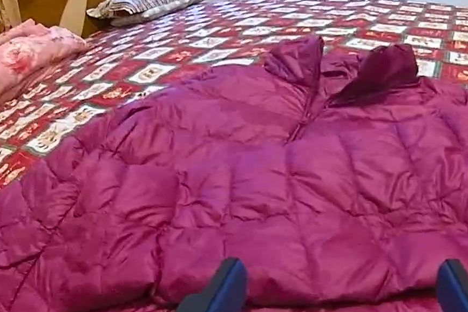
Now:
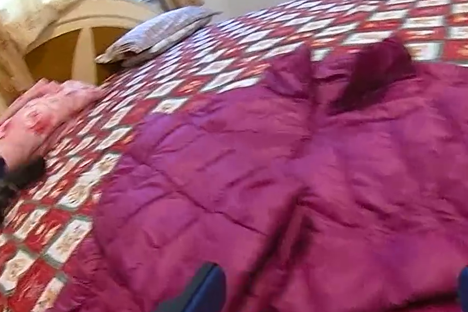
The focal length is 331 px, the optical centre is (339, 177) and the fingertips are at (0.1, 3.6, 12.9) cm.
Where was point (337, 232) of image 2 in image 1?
[337, 217]
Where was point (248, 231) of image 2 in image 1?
[242, 202]
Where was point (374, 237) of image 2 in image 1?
[375, 227]
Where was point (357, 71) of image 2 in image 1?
[365, 70]
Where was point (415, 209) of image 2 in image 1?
[417, 208]
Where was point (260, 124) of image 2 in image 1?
[262, 102]
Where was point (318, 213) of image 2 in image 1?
[319, 196]
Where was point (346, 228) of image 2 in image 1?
[347, 214]
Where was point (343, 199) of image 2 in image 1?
[345, 187]
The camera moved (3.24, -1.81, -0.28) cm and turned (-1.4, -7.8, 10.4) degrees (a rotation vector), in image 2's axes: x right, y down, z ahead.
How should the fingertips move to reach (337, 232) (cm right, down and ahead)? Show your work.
Same point in image 1: (337, 217)
Lens distortion: small
Without the rotation = (337, 217) rotated by (1.4, 7.8, -10.4) degrees = (389, 205)
Parallax in x = 389 - 337 = 52 px
Pixels from centre = 389 - 339 = 50 px
Depth = (focal length * move right - pixels from centre * move ahead) / parallax = (331 * 3.24 - 50 * (-0.28)) / 52 = (1072.44 - (-14)) / 52 = 1086.44 / 52 = 20.9 cm
Right of the camera = (x - centre x) * depth / focal length = (337 - 339) * 20.9 / 331 = -0.1 cm
Down from the camera = (y - centre y) * depth / focal length = (232 - 177) * 20.9 / 331 = 3.5 cm
Offset = (right, down, depth) - fingertips = (-0.1, 3.5, 20.9) - (0.1, 3.6, 12.9) = (-0.2, -0.1, 8.0) cm
Between the fingers? no
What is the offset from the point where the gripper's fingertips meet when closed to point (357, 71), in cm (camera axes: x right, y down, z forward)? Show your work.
Same point in image 1: (365, 70)
Lens distortion: small
Without the rotation = (365, 70) rotated by (1.4, 7.8, -10.4) degrees = (390, 52)
Parallax in x = 390 - 357 = 33 px
Pixels from centre = 390 - 339 = 51 px
Depth = (focal length * move right - pixels from centre * move ahead) / parallax = (331 * 3.24 - 51 * (-0.28)) / 33 = (1072.44 - (-14.28)) / 33 = 1086.72 / 33 = 32.9 cm
Right of the camera ~ 1.9 cm
Down from the camera ~ -11.0 cm
Offset = (right, down, depth) - fingertips = (1.9, -11.0, 32.9) - (0.1, 3.6, 12.9) = (1.8, -14.6, 20.0) cm
Between the fingers? no
